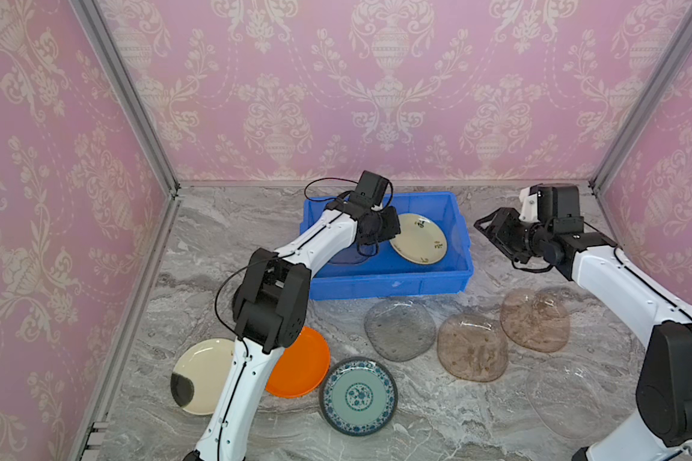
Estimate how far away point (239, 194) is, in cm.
122.5
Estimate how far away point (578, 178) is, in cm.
127.6
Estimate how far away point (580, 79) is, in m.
1.02
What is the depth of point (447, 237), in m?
1.10
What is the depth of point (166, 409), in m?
0.86
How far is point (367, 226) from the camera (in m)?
0.84
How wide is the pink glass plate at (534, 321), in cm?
14.3
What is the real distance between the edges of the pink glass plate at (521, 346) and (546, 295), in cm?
13.6
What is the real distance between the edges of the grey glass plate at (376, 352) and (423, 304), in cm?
15.0
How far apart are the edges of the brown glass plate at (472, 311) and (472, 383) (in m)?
0.15
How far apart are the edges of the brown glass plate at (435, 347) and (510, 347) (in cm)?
15.4
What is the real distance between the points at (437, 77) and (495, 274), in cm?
47.5
